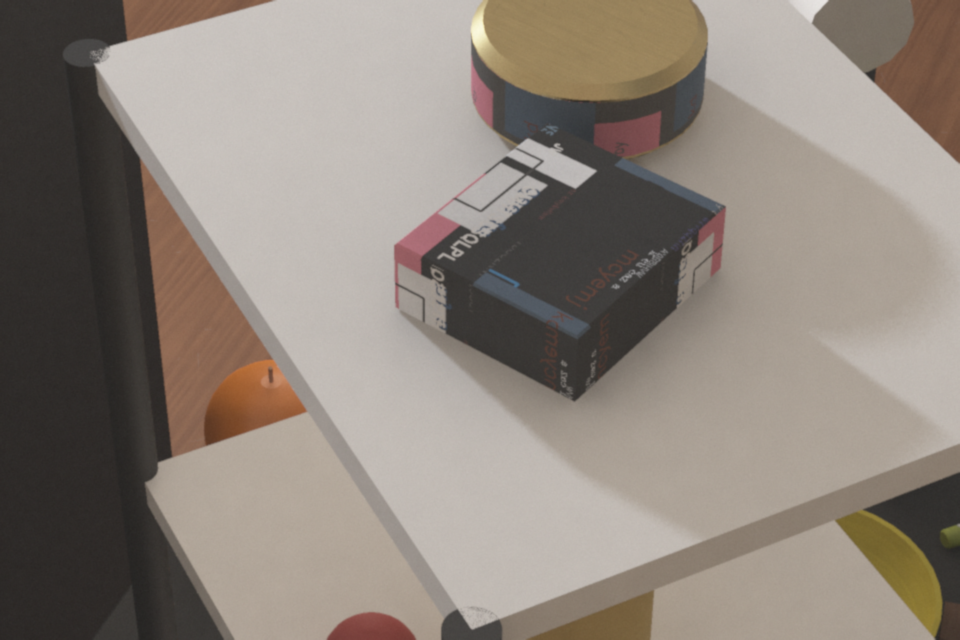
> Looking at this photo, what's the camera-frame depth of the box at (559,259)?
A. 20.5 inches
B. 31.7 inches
B
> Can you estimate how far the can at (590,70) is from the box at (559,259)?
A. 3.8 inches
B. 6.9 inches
A
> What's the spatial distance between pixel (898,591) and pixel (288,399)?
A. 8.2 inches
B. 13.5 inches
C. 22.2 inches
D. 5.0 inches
B
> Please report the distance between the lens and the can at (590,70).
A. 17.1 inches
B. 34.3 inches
B
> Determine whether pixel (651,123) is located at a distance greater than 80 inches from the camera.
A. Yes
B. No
B
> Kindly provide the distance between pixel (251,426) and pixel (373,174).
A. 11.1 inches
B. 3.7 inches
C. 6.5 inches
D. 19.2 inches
D
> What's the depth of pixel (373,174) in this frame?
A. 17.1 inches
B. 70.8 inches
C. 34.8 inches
C
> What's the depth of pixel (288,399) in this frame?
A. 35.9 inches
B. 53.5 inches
B
